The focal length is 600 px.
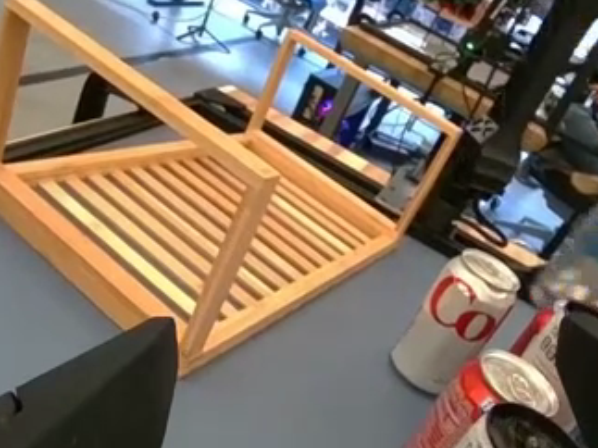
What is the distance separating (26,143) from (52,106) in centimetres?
193.1

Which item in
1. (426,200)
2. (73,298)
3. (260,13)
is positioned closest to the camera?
(73,298)

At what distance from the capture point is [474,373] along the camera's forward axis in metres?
0.358

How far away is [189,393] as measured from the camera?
0.402 m

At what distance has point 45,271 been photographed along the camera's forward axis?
1.460 feet

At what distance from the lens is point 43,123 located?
2207 mm

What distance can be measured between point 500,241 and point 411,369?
15.68 inches

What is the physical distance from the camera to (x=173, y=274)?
18.94 inches

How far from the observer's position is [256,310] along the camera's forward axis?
474 mm

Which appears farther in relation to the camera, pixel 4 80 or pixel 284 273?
pixel 284 273

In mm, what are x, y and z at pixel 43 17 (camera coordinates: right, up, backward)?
(-165, 133, -392)

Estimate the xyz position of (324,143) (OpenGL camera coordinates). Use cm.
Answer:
(3.8, 11.5, -86.4)

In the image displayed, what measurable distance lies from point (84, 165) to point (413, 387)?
35.5 cm

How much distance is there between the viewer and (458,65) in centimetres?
198.2

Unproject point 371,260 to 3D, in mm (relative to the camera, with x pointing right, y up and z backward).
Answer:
(79, -39, -650)

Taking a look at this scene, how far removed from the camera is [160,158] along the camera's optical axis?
63.2cm

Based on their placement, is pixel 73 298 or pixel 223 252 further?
pixel 73 298

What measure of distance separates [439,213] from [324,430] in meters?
0.401

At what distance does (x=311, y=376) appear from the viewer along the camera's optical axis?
1.531 feet

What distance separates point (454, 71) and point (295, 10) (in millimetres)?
1702

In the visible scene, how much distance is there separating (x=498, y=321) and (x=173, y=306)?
25.8cm

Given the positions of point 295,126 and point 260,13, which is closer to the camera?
point 295,126

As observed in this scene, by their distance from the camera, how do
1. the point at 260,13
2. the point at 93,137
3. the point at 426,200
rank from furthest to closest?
the point at 260,13
the point at 426,200
the point at 93,137
